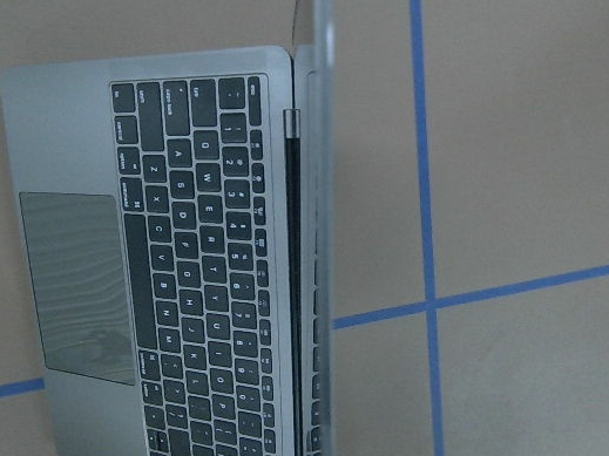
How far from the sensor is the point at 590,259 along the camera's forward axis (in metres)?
0.517

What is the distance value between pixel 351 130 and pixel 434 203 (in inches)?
3.81

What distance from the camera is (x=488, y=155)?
0.471 meters

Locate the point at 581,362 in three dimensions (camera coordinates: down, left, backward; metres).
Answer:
(0.130, -0.267, -0.533)

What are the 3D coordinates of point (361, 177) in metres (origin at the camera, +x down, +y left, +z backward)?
(-0.041, -0.046, -0.443)

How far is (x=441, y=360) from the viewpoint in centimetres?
49.1

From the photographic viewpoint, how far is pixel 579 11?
18.54 inches

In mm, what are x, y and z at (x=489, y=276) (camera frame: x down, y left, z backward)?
(43, -165, -491)

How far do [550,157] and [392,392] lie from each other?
0.817 feet

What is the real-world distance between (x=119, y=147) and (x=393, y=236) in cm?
23.8

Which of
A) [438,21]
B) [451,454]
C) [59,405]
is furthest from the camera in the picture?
[451,454]

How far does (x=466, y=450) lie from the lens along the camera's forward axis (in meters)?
0.514

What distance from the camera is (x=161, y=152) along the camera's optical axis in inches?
12.29

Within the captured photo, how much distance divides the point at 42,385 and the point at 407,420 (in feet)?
1.013

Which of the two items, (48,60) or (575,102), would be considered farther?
(575,102)

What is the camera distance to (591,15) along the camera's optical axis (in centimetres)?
47.5

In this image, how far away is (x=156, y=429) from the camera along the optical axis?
1.197 ft

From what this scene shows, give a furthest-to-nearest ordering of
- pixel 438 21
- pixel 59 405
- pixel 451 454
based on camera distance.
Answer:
pixel 451 454, pixel 438 21, pixel 59 405

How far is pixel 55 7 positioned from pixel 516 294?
17.27 inches

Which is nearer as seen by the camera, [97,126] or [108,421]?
[97,126]

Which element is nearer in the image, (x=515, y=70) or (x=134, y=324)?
(x=134, y=324)

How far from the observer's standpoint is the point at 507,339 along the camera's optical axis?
506 millimetres

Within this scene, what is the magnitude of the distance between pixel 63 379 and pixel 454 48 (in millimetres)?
388
